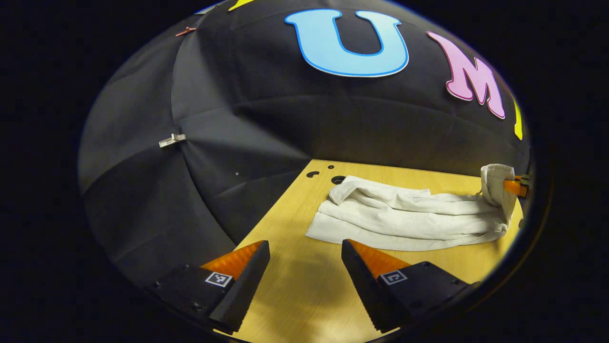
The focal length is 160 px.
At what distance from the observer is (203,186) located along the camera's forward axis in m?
0.532

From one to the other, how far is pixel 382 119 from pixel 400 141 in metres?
0.108

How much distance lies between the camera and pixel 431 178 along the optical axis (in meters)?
0.407

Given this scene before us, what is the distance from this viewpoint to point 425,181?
0.401m

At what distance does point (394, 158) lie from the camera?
483mm

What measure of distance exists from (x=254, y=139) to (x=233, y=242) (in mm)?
590

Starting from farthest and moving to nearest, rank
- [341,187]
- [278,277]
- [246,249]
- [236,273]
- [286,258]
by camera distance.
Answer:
[341,187] > [286,258] > [278,277] > [246,249] > [236,273]

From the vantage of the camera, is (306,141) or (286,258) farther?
(306,141)

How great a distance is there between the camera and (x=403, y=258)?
199mm

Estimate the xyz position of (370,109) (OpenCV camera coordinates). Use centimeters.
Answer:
(19.6, -21.3, 37.7)

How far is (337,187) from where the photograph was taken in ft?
1.241

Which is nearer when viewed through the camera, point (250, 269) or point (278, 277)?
point (250, 269)

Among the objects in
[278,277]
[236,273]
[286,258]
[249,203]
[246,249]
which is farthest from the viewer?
[249,203]

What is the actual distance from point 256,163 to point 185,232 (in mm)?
496

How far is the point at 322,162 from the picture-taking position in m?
0.615

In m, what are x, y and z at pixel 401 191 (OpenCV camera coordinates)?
(0.284, 0.056, 0.374)

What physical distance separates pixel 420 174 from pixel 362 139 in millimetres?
270

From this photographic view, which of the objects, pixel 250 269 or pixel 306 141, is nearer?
pixel 250 269

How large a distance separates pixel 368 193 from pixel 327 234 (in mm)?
150

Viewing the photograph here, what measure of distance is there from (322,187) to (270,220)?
0.191 metres

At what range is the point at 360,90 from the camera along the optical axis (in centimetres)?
33.9

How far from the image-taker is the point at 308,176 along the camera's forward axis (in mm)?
526

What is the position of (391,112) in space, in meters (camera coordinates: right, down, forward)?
(0.255, -0.203, 0.357)
